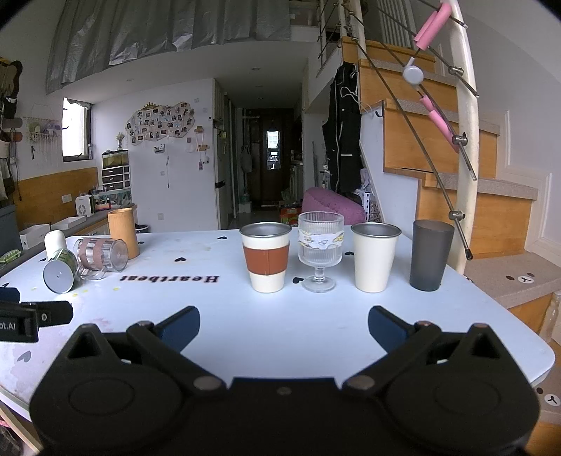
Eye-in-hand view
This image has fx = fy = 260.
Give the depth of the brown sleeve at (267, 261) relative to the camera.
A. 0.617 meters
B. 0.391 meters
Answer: B. 0.391 meters
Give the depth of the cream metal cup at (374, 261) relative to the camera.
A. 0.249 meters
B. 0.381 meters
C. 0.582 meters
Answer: B. 0.381 meters
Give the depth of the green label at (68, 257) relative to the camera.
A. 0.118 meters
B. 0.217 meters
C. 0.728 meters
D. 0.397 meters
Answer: D. 0.397 meters
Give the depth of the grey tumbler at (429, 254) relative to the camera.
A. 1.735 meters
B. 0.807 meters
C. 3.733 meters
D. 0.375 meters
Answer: D. 0.375 meters
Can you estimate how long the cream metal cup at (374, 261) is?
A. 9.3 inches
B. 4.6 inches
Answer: B. 4.6 inches
